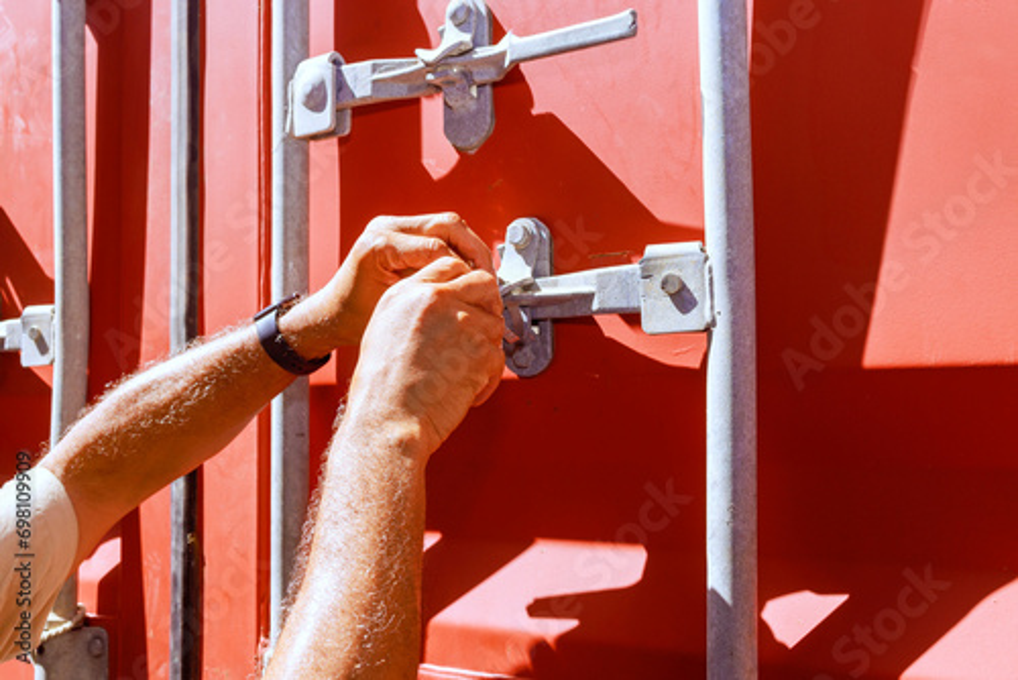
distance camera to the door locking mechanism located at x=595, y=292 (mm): 904
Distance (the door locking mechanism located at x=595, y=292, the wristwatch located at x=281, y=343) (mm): 269
